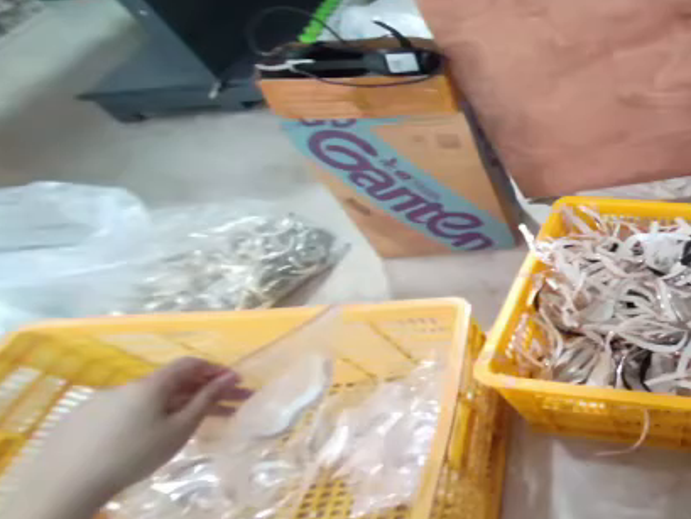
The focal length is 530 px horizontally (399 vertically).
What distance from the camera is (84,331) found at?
1061mm

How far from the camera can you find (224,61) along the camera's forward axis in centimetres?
207.4

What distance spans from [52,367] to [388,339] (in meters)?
0.47

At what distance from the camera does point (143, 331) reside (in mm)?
1054

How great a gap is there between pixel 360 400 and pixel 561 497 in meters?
0.37

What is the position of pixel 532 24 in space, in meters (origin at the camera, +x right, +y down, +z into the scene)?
(0.243, -0.475, 0.775)

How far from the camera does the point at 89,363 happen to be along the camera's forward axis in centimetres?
112.7

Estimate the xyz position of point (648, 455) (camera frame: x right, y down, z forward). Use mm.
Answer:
(419, 414, 748)

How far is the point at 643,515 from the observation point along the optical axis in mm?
695

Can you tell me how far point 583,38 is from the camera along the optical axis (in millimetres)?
762

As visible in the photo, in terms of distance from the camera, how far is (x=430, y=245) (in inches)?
47.60

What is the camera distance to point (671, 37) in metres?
0.72

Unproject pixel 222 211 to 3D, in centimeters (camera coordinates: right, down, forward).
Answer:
(-22.1, -13.7, 139.4)

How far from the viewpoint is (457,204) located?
1.05m
